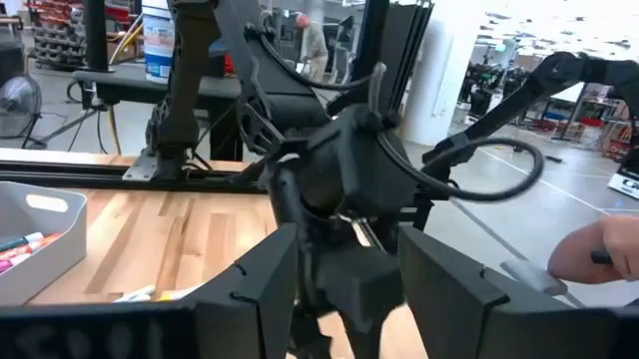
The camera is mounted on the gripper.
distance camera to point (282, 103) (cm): 29.3
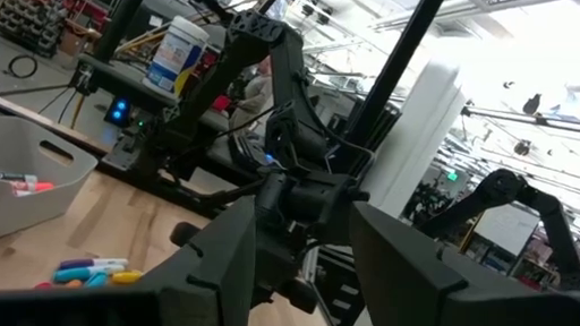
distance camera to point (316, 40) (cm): 525.2
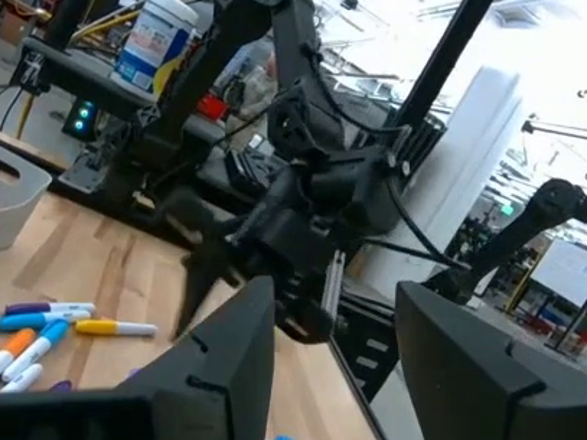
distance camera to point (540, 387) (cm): 6.1
